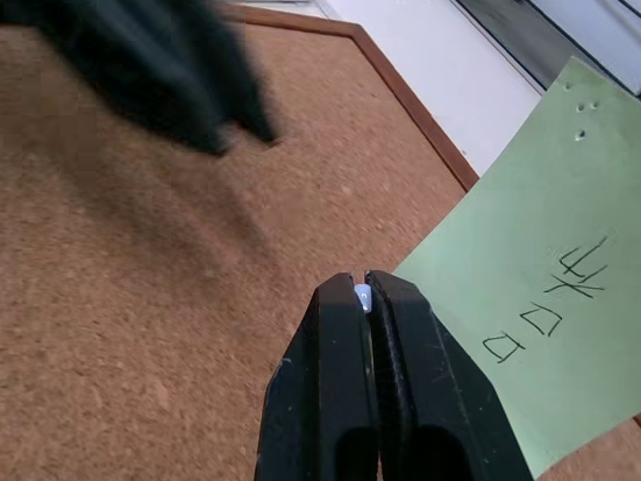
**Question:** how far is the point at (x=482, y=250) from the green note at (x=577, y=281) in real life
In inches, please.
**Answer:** 0.8 in.

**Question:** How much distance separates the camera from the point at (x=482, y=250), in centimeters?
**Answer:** 10.1 cm.

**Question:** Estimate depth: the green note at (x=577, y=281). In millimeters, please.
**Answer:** 88 mm.

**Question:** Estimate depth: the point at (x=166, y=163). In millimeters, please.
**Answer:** 185 mm.

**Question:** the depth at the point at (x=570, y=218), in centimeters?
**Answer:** 8.8 cm.

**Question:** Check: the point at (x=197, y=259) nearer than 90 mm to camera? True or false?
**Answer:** False.

